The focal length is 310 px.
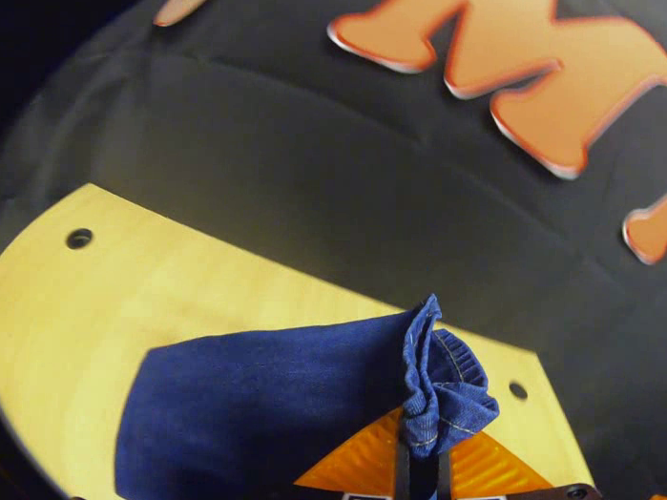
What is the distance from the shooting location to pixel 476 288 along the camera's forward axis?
18.59 inches

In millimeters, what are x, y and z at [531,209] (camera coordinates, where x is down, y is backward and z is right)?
(-72, -351, 265)

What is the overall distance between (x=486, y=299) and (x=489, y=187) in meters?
0.245

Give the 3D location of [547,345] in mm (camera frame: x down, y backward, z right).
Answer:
(246, -535, 476)

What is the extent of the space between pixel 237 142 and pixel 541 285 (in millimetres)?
550

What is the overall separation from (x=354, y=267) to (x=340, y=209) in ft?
0.398

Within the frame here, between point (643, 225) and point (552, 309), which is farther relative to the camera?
point (552, 309)

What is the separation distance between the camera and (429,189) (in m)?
0.379

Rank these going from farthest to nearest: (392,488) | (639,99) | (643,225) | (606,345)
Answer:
1. (606,345)
2. (643,225)
3. (639,99)
4. (392,488)

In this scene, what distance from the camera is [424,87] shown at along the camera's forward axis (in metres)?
0.295

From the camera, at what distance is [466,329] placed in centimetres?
54.9

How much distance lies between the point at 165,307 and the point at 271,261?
210 millimetres

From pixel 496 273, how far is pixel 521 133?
0.262 metres

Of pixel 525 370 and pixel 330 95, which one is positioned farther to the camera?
pixel 525 370

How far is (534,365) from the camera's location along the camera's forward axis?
51.5cm

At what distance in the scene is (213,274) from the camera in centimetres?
48.7

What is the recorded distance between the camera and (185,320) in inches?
15.63

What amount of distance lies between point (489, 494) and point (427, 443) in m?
0.035

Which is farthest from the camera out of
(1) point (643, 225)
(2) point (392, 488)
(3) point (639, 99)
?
(1) point (643, 225)

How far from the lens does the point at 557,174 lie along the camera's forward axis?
306mm

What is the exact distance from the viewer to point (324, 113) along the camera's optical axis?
1.138 ft

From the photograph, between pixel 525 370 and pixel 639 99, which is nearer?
pixel 639 99

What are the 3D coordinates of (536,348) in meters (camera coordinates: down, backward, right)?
(0.256, -0.548, 0.455)
